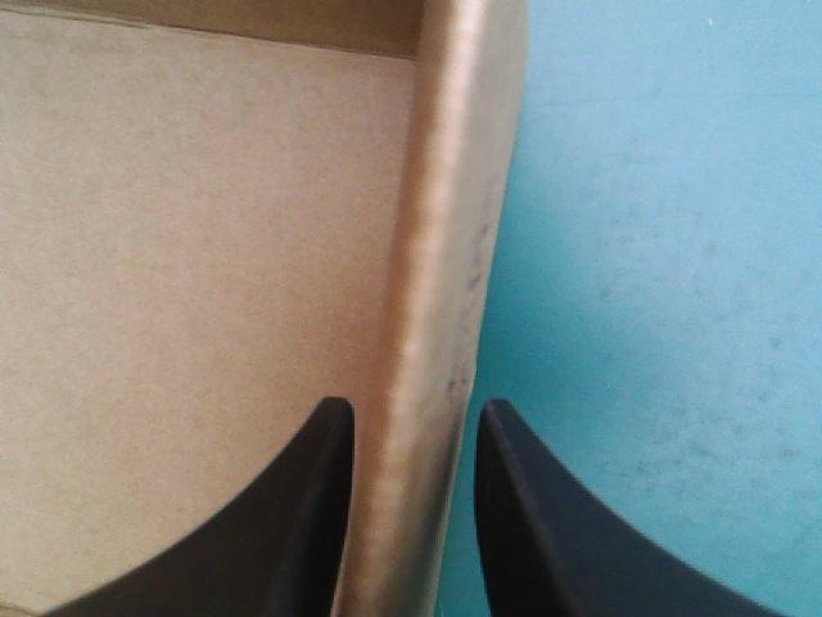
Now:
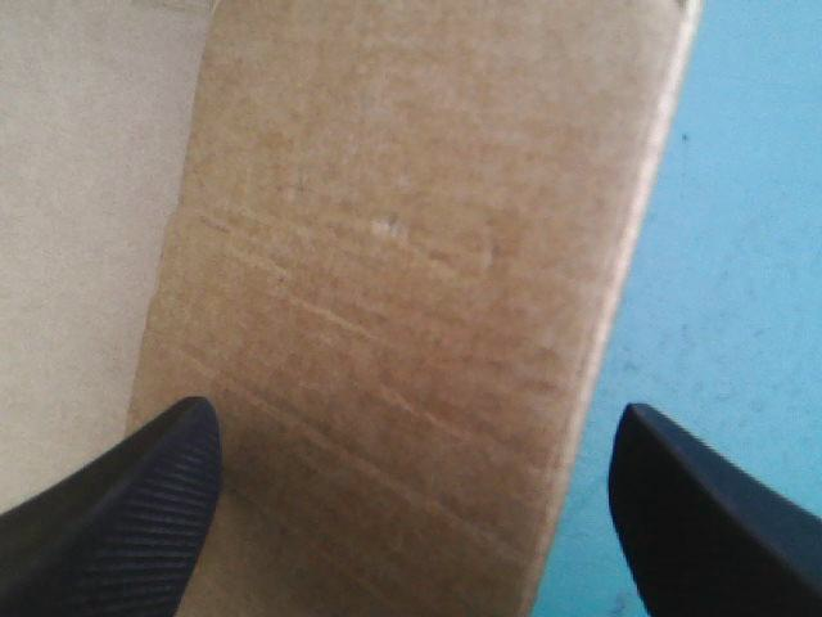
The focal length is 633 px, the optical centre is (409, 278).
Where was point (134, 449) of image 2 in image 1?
on the gripper
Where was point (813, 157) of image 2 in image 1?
out of view
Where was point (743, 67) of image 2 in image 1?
out of view
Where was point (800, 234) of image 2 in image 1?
out of view
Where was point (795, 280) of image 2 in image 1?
out of view
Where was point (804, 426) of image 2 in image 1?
out of view
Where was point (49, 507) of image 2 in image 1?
on the gripper
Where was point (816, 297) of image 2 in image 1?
out of view
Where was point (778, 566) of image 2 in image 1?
on the gripper
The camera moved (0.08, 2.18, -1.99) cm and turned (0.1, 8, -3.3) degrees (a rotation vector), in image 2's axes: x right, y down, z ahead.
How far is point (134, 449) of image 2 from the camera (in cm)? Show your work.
In image 1: it moves with the camera, so can't triangulate
Estimated depth ~ 9.6 cm
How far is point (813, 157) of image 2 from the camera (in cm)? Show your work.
In image 1: out of view, so can't triangulate
Estimated depth ~ 19.0 cm
